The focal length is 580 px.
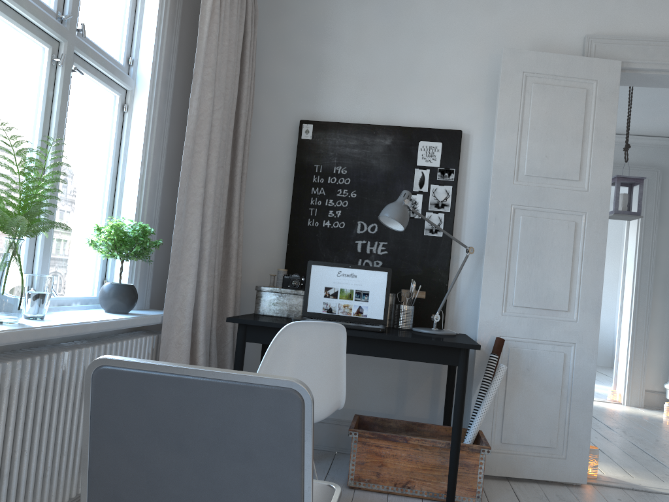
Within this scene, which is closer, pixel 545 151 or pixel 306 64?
pixel 545 151

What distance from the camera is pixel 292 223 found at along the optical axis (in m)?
3.41

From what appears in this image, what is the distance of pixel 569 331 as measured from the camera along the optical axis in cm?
315

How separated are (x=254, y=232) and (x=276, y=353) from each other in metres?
1.51

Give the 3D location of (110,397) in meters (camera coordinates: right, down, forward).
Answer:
(-0.41, 0.25, 1.05)

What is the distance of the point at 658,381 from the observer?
6011 mm

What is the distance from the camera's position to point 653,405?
599 cm

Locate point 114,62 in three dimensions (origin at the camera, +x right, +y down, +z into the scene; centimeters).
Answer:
(-96, -87, 253)

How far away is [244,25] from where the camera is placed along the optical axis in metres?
3.26

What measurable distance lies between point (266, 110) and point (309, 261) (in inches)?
42.0

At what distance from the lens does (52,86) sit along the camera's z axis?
6.97ft

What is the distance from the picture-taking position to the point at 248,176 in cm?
351

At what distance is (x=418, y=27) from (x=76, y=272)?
235cm

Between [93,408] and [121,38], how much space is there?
208 cm

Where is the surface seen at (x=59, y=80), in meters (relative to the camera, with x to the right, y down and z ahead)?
(-1.01, -0.67, 2.13)

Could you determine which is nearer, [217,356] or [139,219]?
[139,219]

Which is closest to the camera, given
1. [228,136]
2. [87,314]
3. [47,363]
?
[47,363]

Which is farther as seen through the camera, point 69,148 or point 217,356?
point 217,356

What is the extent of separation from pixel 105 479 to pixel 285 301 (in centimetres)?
200

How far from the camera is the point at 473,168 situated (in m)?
3.35

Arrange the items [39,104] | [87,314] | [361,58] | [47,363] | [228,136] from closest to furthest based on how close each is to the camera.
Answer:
[47,363], [39,104], [87,314], [228,136], [361,58]

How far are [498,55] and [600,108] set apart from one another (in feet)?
2.14

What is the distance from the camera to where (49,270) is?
2254mm
